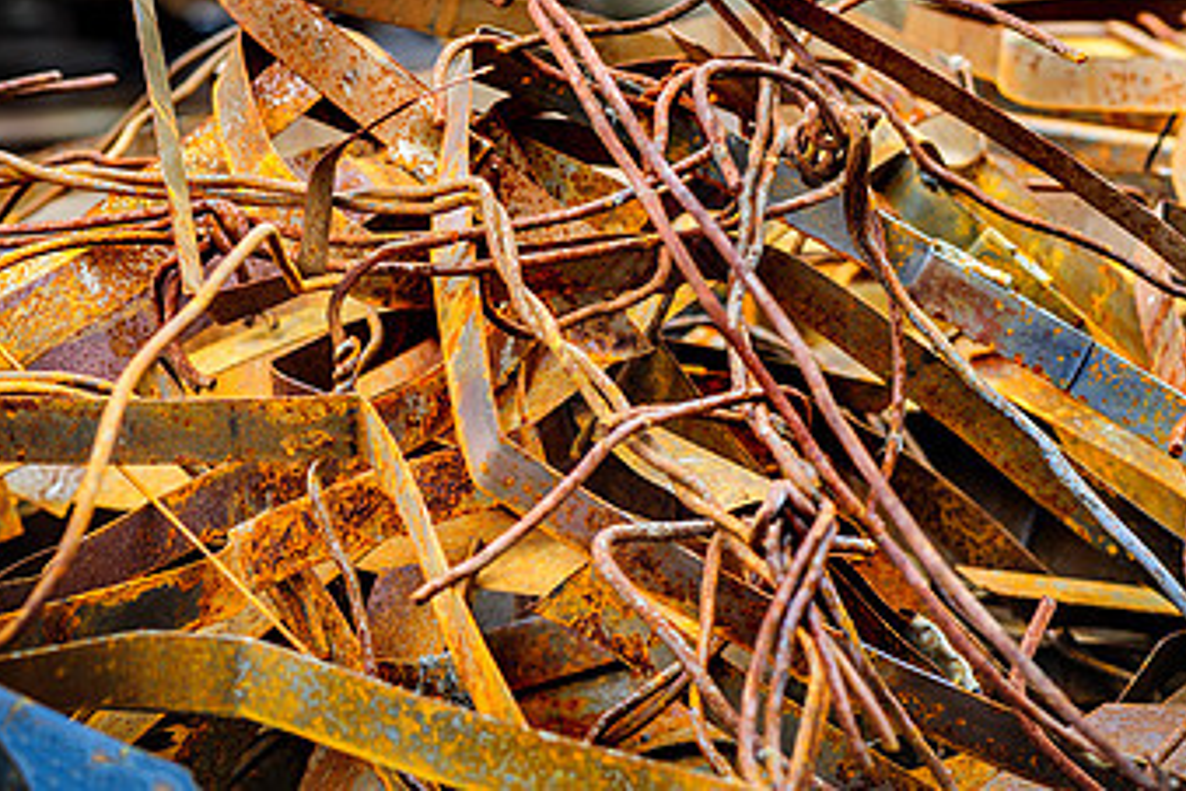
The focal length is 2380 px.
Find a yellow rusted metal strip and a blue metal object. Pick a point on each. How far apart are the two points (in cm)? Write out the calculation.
Yellow rusted metal strip: pixel (439, 565), depth ≈ 166.5 cm
Blue metal object: pixel (1054, 348), depth ≈ 188.4 cm
Gap in the image plane ≈ 48.7 cm
Depth gap = 188.4 − 166.5 = 21.9 cm
Total distance = √(gap in the image plane² + depth gap²) = √(48.7² + 21.9²) = 53.4 cm
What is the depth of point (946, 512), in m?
2.01
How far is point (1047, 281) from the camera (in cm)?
206.4
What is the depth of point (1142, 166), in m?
2.49
